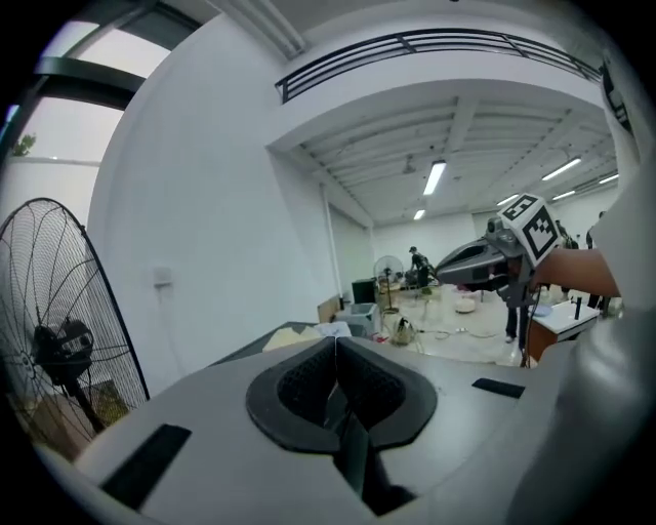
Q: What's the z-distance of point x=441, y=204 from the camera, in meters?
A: From where the picture was taken, point x=441, y=204 is about 4.124 m away.
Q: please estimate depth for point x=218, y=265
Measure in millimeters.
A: Looking through the camera, point x=218, y=265 is about 845 mm away.
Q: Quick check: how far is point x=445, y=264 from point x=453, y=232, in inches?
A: The distance from point x=445, y=264 to point x=453, y=232 is 239.4 in.
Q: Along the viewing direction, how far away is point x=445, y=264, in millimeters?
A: The camera is separated from point x=445, y=264 by 224 mm.
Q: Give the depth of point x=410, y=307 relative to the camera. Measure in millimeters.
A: From where the picture was taken, point x=410, y=307 is about 3669 mm away.
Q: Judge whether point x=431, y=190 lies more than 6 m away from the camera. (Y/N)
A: N
